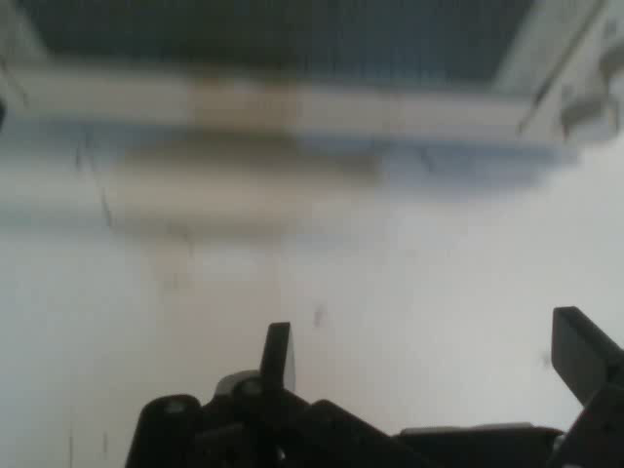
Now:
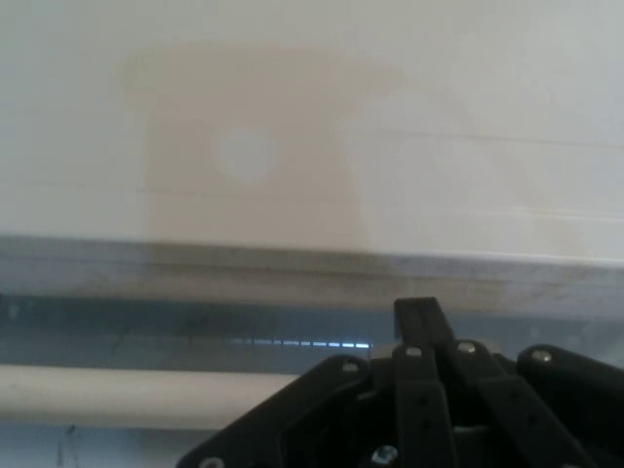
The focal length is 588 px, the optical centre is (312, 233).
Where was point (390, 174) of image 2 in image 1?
out of view
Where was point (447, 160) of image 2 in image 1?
out of view
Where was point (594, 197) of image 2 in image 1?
out of view
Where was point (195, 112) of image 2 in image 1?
out of view
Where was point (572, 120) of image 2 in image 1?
out of view
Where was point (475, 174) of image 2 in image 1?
out of view
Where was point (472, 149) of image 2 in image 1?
out of view
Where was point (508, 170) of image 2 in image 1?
out of view
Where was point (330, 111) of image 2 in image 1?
out of view
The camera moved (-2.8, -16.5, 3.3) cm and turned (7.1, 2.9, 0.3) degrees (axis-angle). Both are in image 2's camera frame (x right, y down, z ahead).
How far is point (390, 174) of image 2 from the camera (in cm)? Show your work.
Same point in image 1: out of view, so can't triangulate
Depth: about 22.5 cm
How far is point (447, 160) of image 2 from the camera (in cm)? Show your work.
Same point in image 1: out of view, so can't triangulate
Depth: about 22.9 cm
